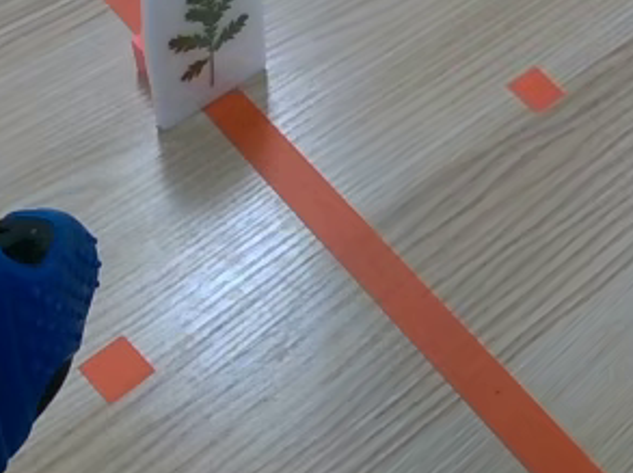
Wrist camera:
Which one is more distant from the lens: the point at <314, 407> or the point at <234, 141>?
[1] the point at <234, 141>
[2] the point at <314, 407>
[1] the point at <234, 141>
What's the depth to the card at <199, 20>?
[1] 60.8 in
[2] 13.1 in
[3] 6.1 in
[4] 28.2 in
[2] 13.1 in
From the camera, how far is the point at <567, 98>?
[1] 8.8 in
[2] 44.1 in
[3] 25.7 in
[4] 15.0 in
[4] 15.0 in
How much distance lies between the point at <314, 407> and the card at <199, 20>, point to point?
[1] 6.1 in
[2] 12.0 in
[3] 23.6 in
[1] 6.1 in
